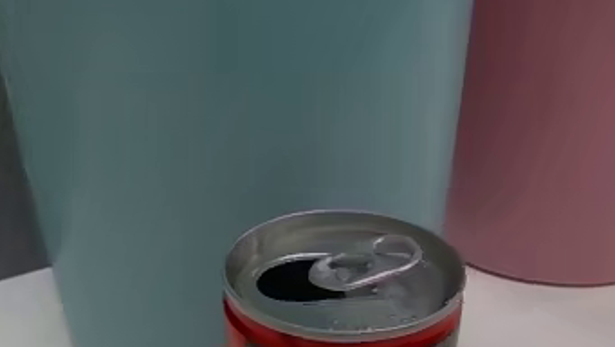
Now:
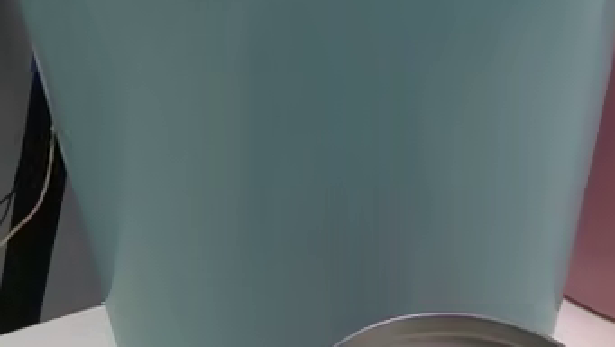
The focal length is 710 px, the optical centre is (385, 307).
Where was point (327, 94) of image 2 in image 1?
[241, 48]
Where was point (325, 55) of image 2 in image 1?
[239, 16]
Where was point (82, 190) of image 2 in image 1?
[34, 140]
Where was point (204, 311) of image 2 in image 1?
[143, 235]
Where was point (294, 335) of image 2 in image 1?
[219, 251]
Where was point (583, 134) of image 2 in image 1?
[444, 93]
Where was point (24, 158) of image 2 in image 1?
out of view
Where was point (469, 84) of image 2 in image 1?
[349, 42]
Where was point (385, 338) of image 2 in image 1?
[291, 227]
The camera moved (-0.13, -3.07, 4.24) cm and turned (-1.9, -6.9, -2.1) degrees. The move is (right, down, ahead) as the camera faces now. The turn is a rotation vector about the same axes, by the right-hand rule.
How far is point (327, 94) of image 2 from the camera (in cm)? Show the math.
In image 1: (241, 48)
Lens distortion: small
Without the rotation = (241, 48) rotated by (1.9, 6.9, 2.1) degrees = (337, 22)
Disparity in y = 22 - 94 = -72 px
Pixels from centre = 22 - 307 = -285 px
Depth = (focal length * move down - pixels from centre * move ahead) / disparity = (710 * (-3.07) - (-285) * 4.24) / (-72) = (-2179.7 - (-1208.4)) / (-72) = -971.3 / (-72) = 13.5 cm
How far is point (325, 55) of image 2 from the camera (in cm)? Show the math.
In image 1: (239, 16)
Lens distortion: small
Without the rotation = (239, 16) rotated by (1.9, 6.9, 2.1) degrees = (336, -10)
Disparity in y = -10 - 55 = -65 px
Pixels from centre = -10 - 307 = -317 px
Depth = (focal length * move down - pixels from centre * move ahead) / disparity = (710 * (-3.07) - (-317) * 4.24) / (-65) = (-2179.7 - (-1344.08)) / (-65) = -835.62 / (-65) = 12.9 cm
